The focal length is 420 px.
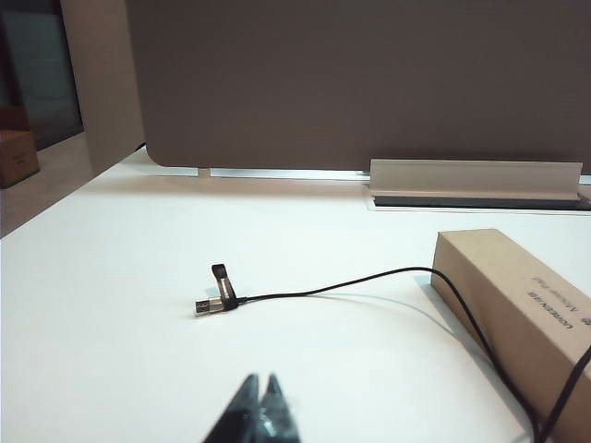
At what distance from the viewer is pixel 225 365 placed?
0.350 metres

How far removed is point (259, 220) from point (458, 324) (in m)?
0.330

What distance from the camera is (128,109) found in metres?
2.060

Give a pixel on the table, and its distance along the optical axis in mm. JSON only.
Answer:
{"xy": [121, 305], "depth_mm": 426}

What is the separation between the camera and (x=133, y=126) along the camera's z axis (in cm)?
209.8

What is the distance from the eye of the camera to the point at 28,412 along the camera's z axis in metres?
0.303

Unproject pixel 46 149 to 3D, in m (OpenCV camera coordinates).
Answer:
(-1.849, -0.531, 3.034)

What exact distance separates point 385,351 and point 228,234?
11.59 inches

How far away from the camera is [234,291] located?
0.428 metres

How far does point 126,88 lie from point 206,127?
4.860 feet

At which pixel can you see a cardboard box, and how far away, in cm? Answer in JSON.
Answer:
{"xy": [518, 305], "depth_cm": 32.3}

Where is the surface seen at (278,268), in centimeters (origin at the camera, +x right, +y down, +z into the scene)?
(-3.0, 5.4, 49.9)

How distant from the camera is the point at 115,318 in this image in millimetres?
406

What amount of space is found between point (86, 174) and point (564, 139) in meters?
2.563

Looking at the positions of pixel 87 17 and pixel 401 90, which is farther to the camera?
pixel 87 17

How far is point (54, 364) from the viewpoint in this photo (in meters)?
0.349

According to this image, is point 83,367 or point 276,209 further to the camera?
point 276,209

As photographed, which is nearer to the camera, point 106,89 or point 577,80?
point 577,80

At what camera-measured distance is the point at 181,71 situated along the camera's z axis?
72.8 cm
